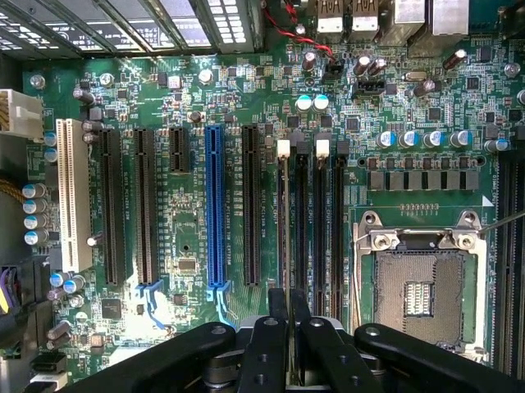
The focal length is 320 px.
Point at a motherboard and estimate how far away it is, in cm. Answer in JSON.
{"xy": [210, 182], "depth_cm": 18.1}
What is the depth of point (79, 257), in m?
0.181
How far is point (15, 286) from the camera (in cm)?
16.8
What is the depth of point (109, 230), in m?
0.185
